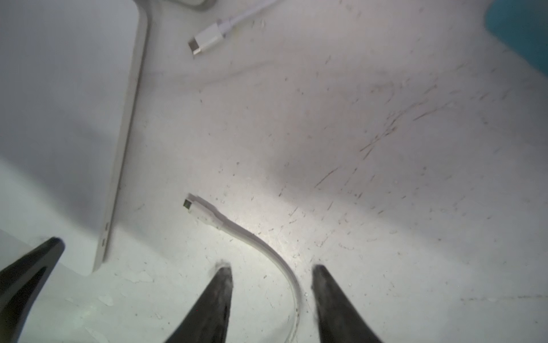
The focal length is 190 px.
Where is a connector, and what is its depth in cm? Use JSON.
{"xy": [210, 36], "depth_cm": 13.0}
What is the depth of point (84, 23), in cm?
13.6
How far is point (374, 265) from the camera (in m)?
0.14
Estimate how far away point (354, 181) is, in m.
0.13
